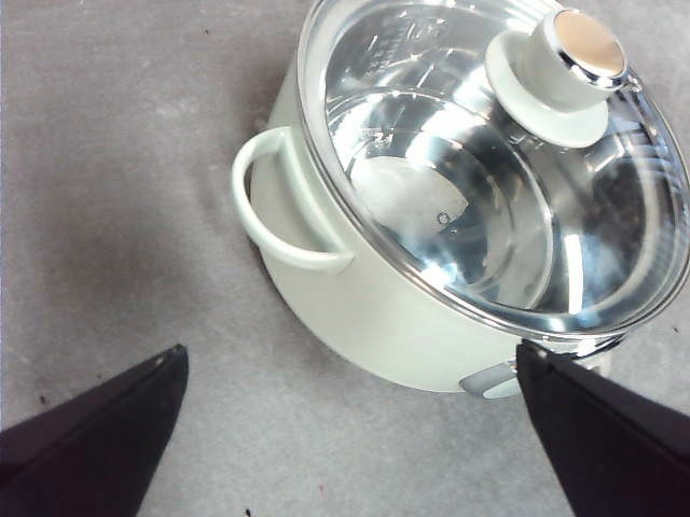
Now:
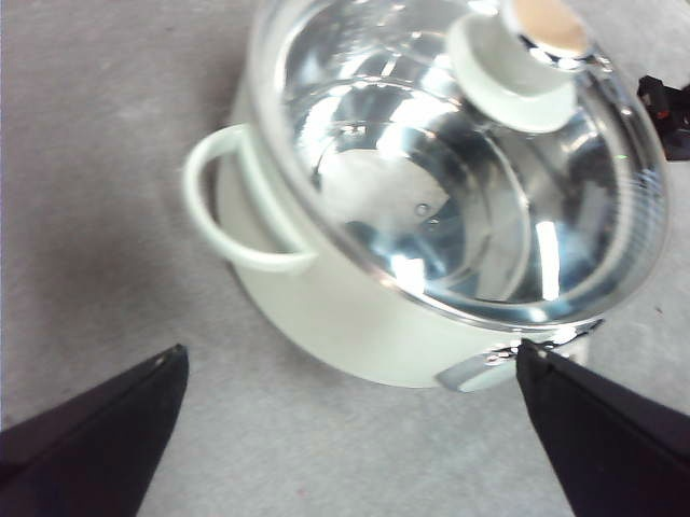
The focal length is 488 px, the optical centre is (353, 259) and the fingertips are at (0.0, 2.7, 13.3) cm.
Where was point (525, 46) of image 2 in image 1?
[565, 63]
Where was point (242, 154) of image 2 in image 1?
[285, 153]
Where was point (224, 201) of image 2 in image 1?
[258, 202]
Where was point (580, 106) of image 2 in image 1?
[609, 124]
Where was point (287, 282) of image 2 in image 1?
[322, 281]
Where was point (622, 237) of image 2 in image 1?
[647, 255]
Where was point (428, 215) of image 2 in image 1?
[448, 225]
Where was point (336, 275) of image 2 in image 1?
[372, 275]
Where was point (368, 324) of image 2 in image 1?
[399, 325]
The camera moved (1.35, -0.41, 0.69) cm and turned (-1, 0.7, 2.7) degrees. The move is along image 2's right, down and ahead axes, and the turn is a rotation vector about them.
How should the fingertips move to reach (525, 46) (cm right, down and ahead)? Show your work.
In image 1: (565, 63)
Lens distortion: small
With the camera's turn undone = (565, 63) rotated by (1, -0.7, -2.7) degrees = (550, 44)
Shift in x = 550 - 525 = 25 px
Pixels from centre = 550 - 353 = 197 px
Depth = (focal length * move right - pixels from centre * move ahead) / shift = (488 * 1.35 - 197 * 0.69) / 25 = (658.8 - 135.93) / 25 = 522.87 / 25 = 20.9 cm
Right of the camera = (x - centre x) * depth / focal length = (525 - 353) * 20.9 / 488 = 7.4 cm
Down from the camera = (y - centre y) * depth / focal length = (46 - 259) * 20.9 / 488 = -9.1 cm
Offset = (right, down, depth) - fingertips = (7.4, -9.1, 20.9) - (0.0, 2.7, 13.3) = (7.4, -11.8, 7.6) cm
If I closed now, would that point be between the fingertips? no
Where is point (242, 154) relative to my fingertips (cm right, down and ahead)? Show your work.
In image 1: (285, 153)
Lens distortion: small
With the camera's turn undone = (285, 153) rotated by (1, -0.7, -2.7) degrees = (273, 147)
Shift in x = 273 - 242 = 31 px
Pixels from centre = 273 - 353 = -80 px
Depth = (focal length * move right - pixels from centre * move ahead) / shift = (488 * 1.35 - (-80) * 0.69) / 31 = (658.8 - (-55.2)) / 31 = 714 / 31 = 23.0 cm
Right of the camera = (x - centre x) * depth / focal length = (242 - 353) * 23.0 / 488 = -5.2 cm
Down from the camera = (y - centre y) * depth / focal length = (154 - 259) * 23.0 / 488 = -4.9 cm
Offset = (right, down, depth) - fingertips = (-5.2, -4.9, 23.0) - (0.0, 2.7, 13.3) = (-5.2, -7.6, 9.7) cm
If I closed now, would that point be between the fingertips? no
